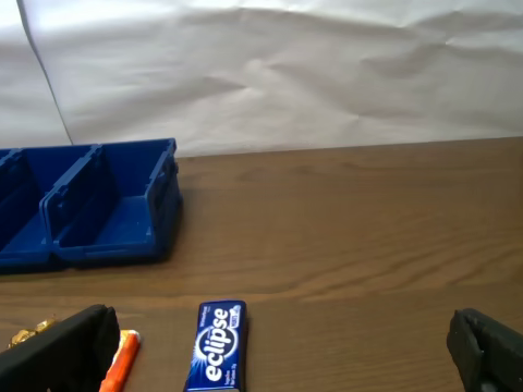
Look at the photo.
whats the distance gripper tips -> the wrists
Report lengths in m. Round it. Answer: Approximately 0.05 m.
